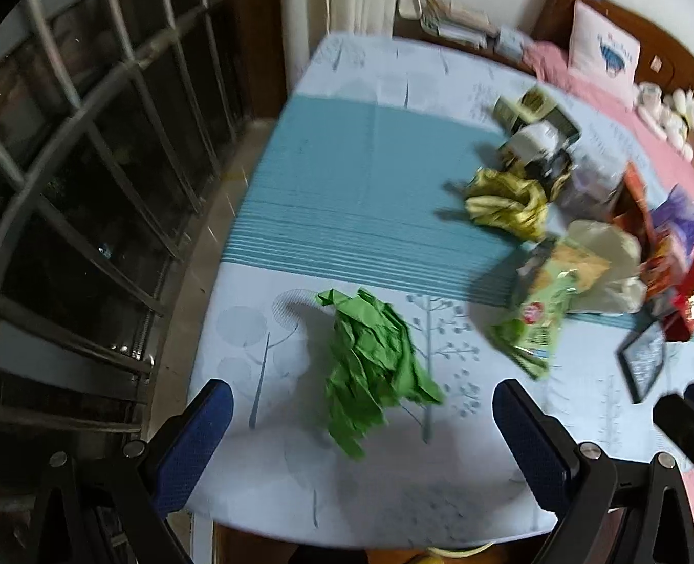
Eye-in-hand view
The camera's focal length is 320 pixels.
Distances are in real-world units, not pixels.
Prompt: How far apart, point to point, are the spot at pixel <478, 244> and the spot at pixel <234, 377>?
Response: 219 millimeters

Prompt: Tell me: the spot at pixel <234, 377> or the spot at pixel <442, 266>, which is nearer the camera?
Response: the spot at pixel <234, 377>

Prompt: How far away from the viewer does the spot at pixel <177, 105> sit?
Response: 435 millimeters

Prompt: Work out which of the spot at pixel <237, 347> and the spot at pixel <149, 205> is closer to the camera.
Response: the spot at pixel <237, 347>

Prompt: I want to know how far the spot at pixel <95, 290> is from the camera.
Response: 337 millimeters

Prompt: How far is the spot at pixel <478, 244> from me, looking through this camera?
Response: 252 millimeters

